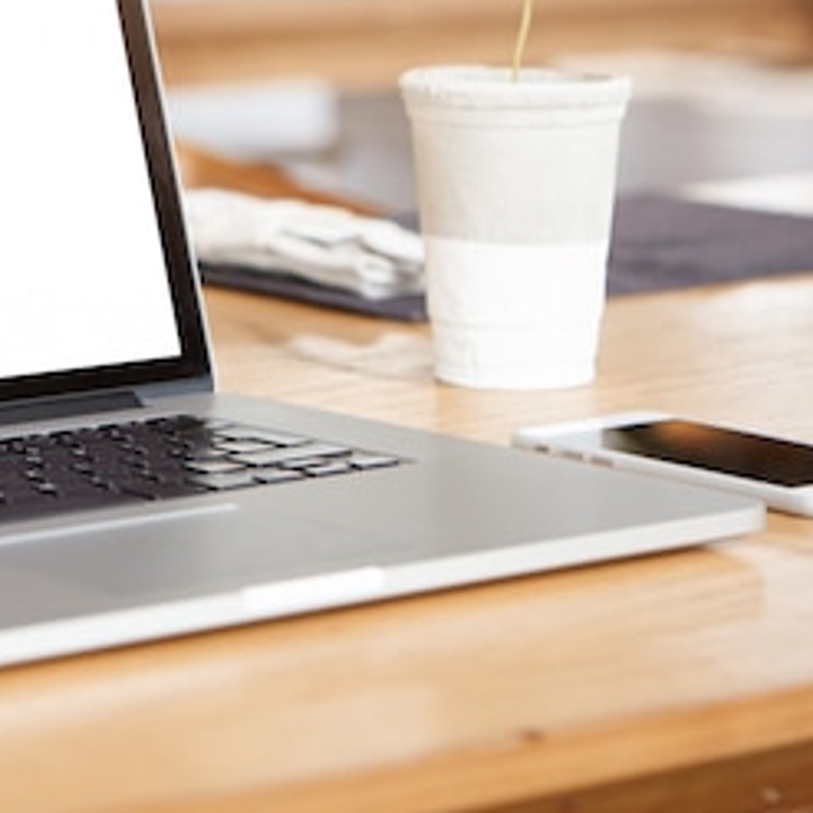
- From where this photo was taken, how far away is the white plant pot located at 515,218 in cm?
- Its depth is about 151 cm.
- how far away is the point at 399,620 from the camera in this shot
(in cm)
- It's 120 cm away.
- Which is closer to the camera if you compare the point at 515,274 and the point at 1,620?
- The point at 1,620 is closer.
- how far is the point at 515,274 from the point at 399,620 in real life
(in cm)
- Roughly 33 cm.
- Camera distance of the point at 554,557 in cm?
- It's roughly 124 cm from the lens.
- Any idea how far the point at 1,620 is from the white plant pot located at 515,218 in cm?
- Straight line: 41 cm.
